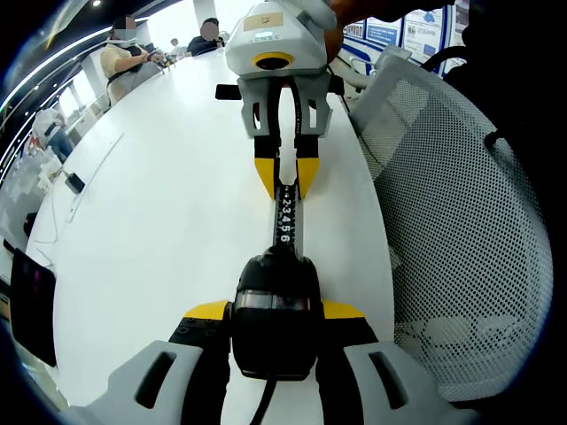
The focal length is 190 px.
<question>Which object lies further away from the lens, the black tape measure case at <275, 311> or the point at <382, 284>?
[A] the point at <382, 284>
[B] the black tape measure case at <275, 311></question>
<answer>A</answer>
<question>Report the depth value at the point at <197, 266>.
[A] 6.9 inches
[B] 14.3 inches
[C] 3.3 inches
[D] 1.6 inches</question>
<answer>A</answer>
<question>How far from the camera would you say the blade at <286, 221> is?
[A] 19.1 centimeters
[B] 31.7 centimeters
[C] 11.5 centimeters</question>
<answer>A</answer>
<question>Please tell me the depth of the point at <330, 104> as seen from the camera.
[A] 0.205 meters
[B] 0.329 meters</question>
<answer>B</answer>
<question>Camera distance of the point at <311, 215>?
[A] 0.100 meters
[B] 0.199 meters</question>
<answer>B</answer>
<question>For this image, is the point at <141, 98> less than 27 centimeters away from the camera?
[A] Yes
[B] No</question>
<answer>B</answer>
